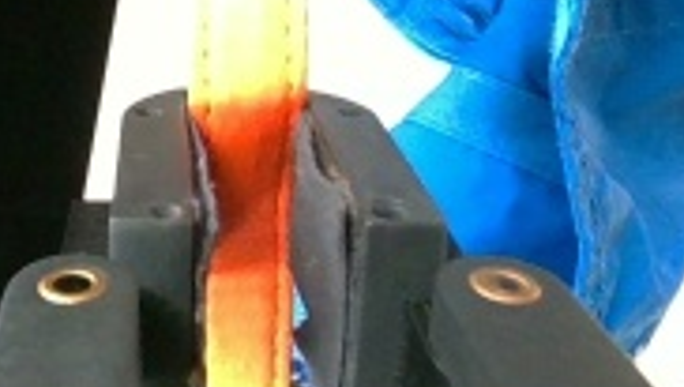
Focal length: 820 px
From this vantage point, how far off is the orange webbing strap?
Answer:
Around 10.7 cm.
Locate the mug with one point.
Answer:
Not visible.
